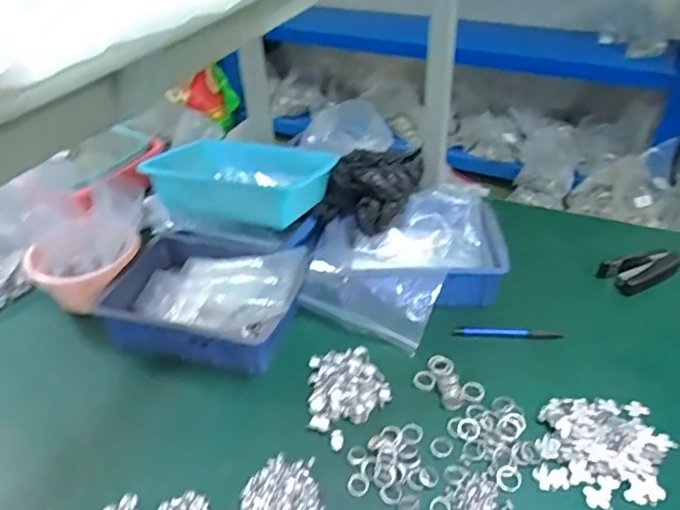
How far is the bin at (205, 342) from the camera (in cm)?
77.2
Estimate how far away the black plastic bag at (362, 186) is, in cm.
86.7
